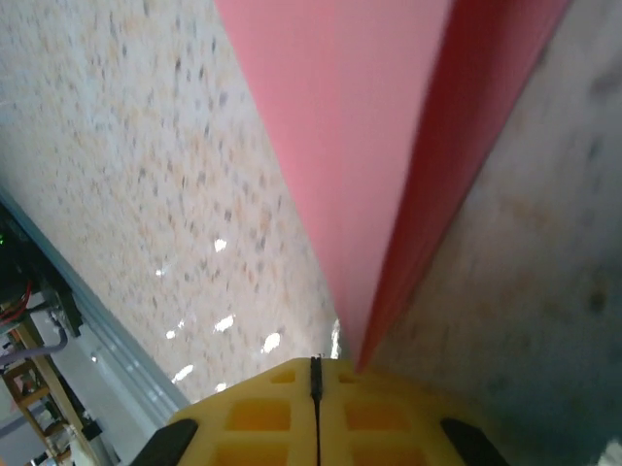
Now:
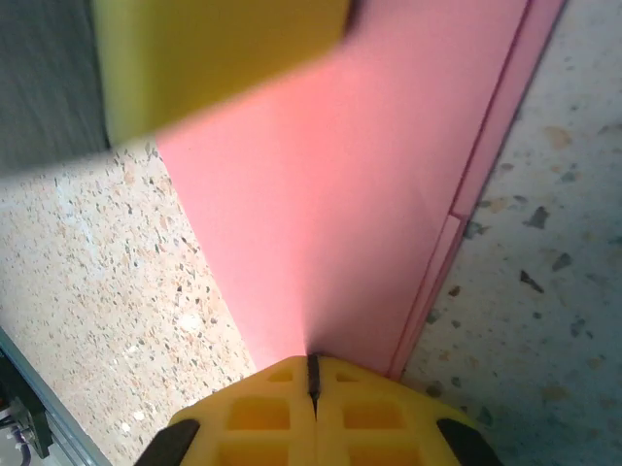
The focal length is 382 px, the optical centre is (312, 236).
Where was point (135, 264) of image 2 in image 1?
[124, 51]
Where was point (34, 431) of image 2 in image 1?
[63, 311]
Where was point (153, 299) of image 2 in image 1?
[148, 99]
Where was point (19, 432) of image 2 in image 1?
[54, 316]
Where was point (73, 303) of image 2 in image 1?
[72, 148]
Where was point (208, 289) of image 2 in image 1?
[214, 45]
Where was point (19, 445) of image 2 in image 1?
[57, 328]
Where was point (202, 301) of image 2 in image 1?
[207, 71]
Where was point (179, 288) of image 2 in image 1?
[177, 64]
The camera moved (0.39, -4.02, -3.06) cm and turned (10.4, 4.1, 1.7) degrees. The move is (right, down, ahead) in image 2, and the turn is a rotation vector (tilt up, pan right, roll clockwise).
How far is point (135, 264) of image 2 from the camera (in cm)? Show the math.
Same point in image 1: (124, 51)
Lens distortion: small
Corrected for the turn = (124, 51) rotated by (-10.4, -4.1, -1.7) degrees = (99, 131)
Disparity in y = 131 - 264 = -133 px
Pixels from centre = 131 - 236 = -105 px
Depth = (focal length * move down - pixels from centre * move ahead) / disparity = (382 * (-4.02) - (-105) * (-3.06)) / (-133) = (-1535.64 - 321.3) / (-133) = -1856.94 / (-133) = 14.0 cm
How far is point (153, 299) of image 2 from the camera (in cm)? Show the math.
Same point in image 1: (148, 99)
Lens distortion: small
Corrected for the turn = (148, 99) rotated by (-10.4, -4.1, -1.7) degrees = (120, 175)
Disparity in y = 175 - 299 = -124 px
Pixels from centre = 175 - 236 = -61 px
Depth = (focal length * move down - pixels from centre * move ahead) / disparity = (382 * (-4.02) - (-61) * (-3.06)) / (-124) = (-1535.64 - 186.66) / (-124) = -1722.3 / (-124) = 13.9 cm
